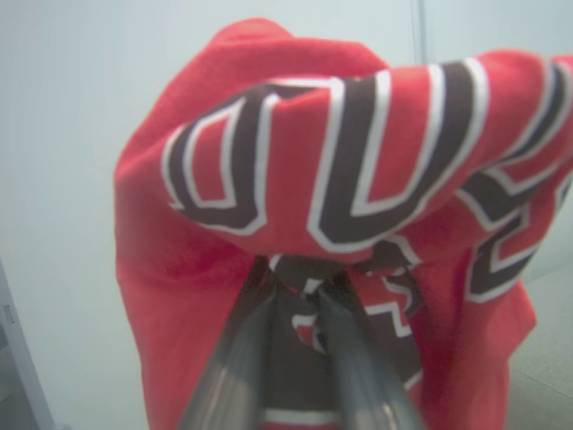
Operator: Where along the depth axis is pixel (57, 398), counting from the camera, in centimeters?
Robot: Its depth is about 53.7 cm.
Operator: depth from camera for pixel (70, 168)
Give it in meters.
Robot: Estimated at 0.496 m.
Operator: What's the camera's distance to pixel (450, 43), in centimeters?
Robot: 72.5 cm.
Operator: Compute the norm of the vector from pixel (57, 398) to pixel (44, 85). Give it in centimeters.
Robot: Best guess: 54.5 cm.
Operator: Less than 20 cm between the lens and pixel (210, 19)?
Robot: no
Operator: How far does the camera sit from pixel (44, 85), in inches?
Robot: That's 18.3 in.
